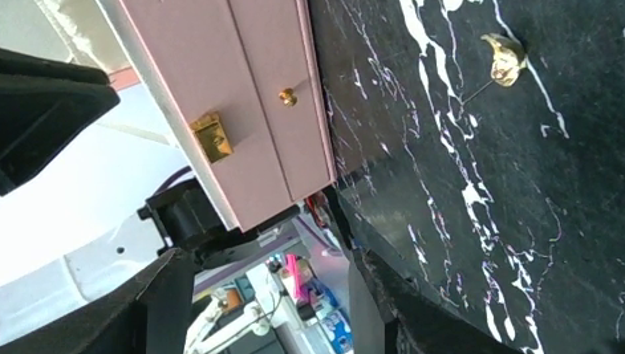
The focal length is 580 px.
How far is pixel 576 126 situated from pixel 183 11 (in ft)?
0.54

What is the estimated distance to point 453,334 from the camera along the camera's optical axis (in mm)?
86

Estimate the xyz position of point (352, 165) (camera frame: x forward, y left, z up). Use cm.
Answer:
(35.7, -2.4, 0.7)

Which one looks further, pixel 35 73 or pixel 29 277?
pixel 29 277

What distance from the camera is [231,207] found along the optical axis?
0.37m

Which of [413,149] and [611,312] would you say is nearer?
[611,312]

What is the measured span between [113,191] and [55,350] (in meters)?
0.79

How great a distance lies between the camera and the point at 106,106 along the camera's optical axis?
33.6 cm

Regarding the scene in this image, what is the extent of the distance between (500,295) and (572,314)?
0.169ft

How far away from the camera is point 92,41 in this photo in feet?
1.45

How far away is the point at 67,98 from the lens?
1.044 feet

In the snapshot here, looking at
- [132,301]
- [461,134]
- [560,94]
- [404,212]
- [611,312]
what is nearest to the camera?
[132,301]

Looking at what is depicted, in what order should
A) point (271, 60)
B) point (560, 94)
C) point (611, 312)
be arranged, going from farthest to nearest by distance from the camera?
1. point (271, 60)
2. point (611, 312)
3. point (560, 94)

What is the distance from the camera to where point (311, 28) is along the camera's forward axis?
0.29 metres

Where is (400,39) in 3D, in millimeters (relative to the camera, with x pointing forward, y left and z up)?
(204, -31, 48)

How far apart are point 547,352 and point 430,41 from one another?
0.428ft

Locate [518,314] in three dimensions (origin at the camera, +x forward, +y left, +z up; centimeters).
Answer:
(23.2, -8.3, -5.6)

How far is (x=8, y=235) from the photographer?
2.591ft

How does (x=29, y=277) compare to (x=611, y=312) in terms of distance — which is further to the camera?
(x=29, y=277)

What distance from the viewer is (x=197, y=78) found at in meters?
0.27

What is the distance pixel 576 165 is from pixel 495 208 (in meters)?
0.06

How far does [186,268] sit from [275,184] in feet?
0.79

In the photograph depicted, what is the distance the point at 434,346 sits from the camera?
0.08 meters
